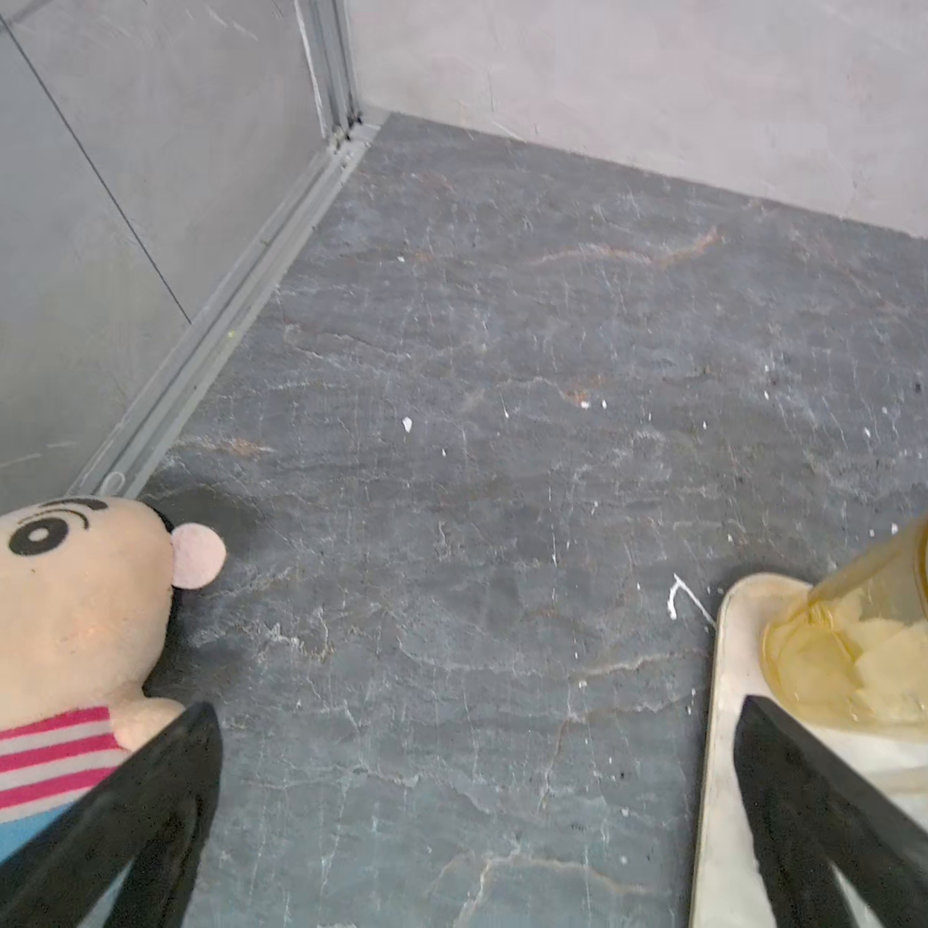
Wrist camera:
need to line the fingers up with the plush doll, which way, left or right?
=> Left, I think.
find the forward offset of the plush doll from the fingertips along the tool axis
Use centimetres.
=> Still 9.4 cm.
